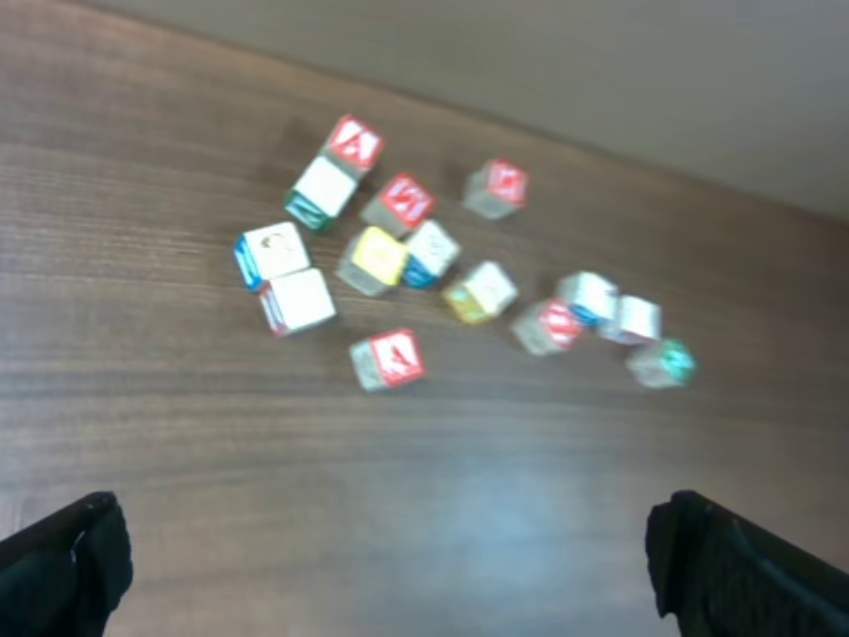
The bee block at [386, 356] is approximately 43 mm in width.
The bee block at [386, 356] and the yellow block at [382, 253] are 65 mm apart.
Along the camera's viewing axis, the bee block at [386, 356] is 349 mm out.
